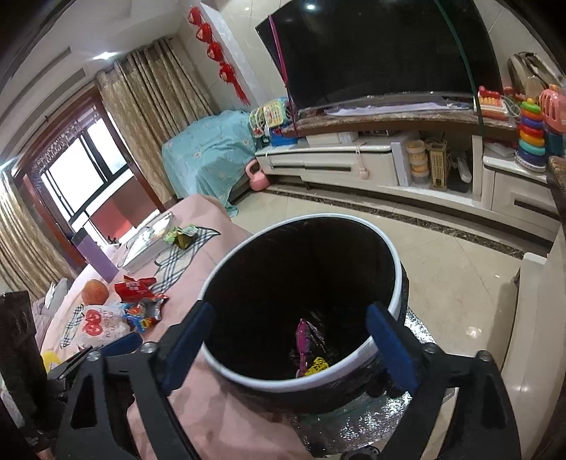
How far is the floor tiles seen at (460, 268) from where the picture was taken in centimetres? Tell me briefly.

I'd say 59.3 cm.

